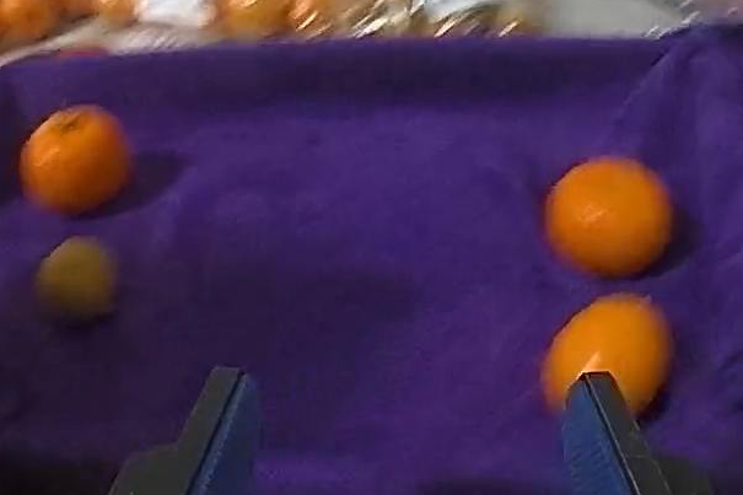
Suppose the oval orange fruit at [609, 215] gets bumped leftward in the photo. Does that move it toward the centre?
Answer:
yes
To lose sight of the oval orange fruit at [609, 215] as quickly as possible by panning, which way should the camera go, right or left?
Answer:
left
